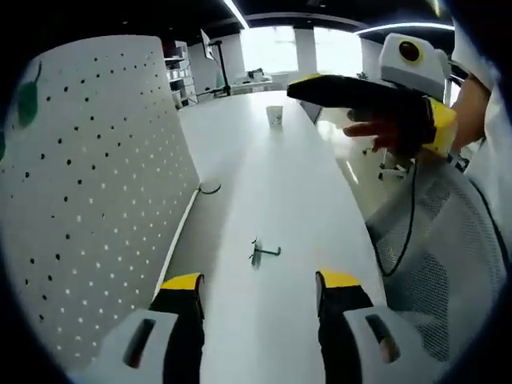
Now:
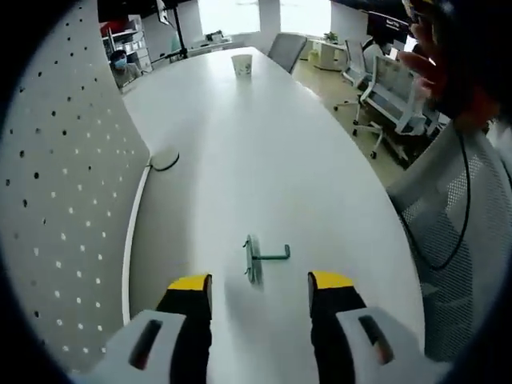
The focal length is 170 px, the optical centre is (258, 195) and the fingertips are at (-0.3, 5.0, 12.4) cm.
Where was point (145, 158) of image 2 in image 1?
[195, 182]
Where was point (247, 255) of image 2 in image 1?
[253, 246]
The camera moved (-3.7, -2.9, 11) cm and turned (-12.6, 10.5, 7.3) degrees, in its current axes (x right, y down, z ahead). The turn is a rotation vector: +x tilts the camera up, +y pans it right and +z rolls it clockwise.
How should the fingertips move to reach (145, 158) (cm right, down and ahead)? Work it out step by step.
Match in image 1: (195, 182)
Lens distortion: too large to triangulate
Depth by eye ≈ 23.0 cm
Right of the camera ≈ -18.7 cm
Down from the camera ≈ -6.0 cm
Offset = (right, down, depth) - fingertips = (-18.7, -6.0, 23.0) - (-0.3, 5.0, 12.4) = (-18.4, -11.0, 10.6) cm
Between the fingers? no
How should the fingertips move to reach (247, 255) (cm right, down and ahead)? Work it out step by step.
Match in image 1: (253, 246)
Lens distortion: small
Without the rotation = (253, 246) rotated by (12.6, -10.5, -7.3) degrees = (226, 210)
Disparity in y = 210 - 255 = -45 px
Pixels from centre = 210 - 195 = 15 px
Depth = (focal length · move down - pixels from centre · move ahead) / disparity = (170 · (-2.9) - 15 · 11) / (-45) = (-493 - 165) / (-45) = -658 / (-45) = 14.6 cm
Right of the camera ≈ -1.0 cm
Down from the camera ≈ 5.5 cm
Offset = (right, down, depth) - fingertips = (-1.0, 5.5, 14.6) - (-0.3, 5.0, 12.4) = (-0.7, 0.5, 2.2) cm
Between the fingers? no
